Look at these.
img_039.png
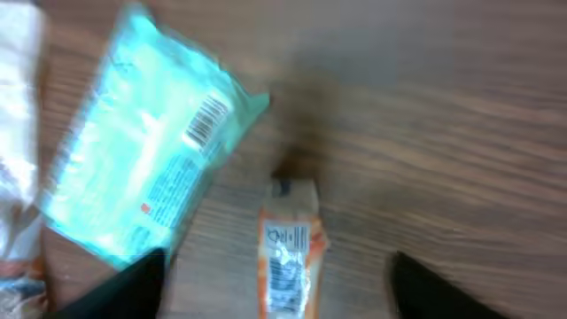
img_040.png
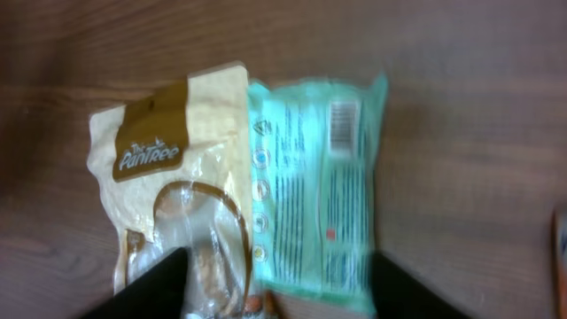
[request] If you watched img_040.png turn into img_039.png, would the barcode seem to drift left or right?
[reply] left
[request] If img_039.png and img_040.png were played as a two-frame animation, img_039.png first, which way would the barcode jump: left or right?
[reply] right
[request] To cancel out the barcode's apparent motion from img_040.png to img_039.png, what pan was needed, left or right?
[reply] left
